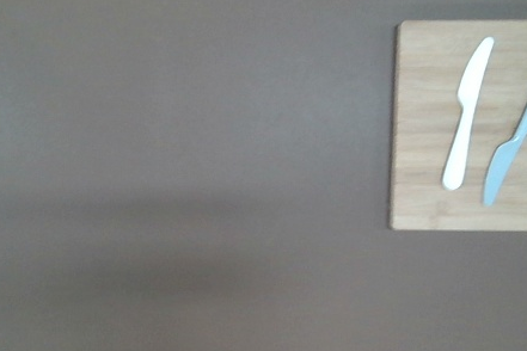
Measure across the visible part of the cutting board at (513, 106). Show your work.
True span ≈ 23.8 cm
Endpoints: (513, 20), (513, 229)
Span in the image = 229 − 20 = 209 px
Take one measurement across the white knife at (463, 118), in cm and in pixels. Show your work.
True span ≈ 16.7 cm
Endpoints: (448, 189), (480, 43)
Span in the image = √((480 − 448)² + (189 − 43)²) = 149 px
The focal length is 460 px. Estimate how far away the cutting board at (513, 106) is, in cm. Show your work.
Distance from the camera = focal length × true span ÷ span in the image = 460 × 23.8 ÷ 209 = 52.4 cm
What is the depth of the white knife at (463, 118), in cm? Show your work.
Distance from the camera = focal length × true span ÷ span in the image = 460 × 16.7 ÷ 149 = 51.6 cm
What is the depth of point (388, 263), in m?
0.57
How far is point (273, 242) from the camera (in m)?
0.57
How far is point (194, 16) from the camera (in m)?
0.53
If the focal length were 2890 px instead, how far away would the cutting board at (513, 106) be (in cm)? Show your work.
Distance from the camera = focal length × true span ÷ span in the image = 2890 × 23.8 ÷ 209 = 329.1 cm
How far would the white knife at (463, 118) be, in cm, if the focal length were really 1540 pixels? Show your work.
Distance from the camera = focal length × true span ÷ span in the image = 1540 × 16.7 ÷ 149 = 172.6 cm
